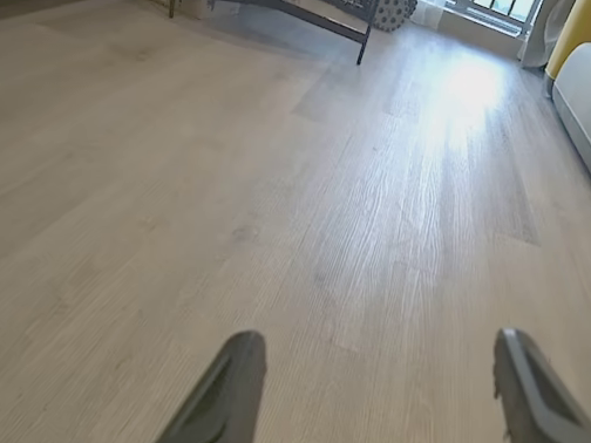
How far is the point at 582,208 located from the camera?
5.454ft

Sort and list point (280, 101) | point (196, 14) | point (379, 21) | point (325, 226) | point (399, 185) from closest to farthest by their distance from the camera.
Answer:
point (325, 226)
point (399, 185)
point (280, 101)
point (196, 14)
point (379, 21)

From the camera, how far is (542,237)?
4.620ft

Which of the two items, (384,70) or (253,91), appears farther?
(384,70)

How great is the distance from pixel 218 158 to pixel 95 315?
23.22 inches

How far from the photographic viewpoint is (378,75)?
2328mm

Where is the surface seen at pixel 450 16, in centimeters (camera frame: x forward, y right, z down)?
(369.2, 99.2, -131.3)

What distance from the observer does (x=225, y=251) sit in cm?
103.8

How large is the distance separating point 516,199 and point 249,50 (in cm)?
108.4

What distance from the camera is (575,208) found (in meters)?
1.647

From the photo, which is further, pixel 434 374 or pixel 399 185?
pixel 399 185

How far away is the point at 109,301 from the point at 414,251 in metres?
0.610

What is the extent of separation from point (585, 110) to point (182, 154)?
159.9 centimetres

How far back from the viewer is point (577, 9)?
9.175 ft

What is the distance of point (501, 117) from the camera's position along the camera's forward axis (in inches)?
90.96

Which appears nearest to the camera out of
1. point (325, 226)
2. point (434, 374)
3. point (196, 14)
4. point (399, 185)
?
point (434, 374)

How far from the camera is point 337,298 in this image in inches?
38.94

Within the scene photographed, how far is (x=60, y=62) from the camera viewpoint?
5.228 feet

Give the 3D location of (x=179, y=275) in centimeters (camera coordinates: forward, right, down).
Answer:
(95.0, -18.1, 8.9)

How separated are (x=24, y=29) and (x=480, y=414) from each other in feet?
5.218

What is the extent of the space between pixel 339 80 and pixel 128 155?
3.500 ft

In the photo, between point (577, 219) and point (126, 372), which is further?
point (577, 219)

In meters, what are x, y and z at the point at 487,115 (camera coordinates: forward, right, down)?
(2.281, 0.771, -0.434)
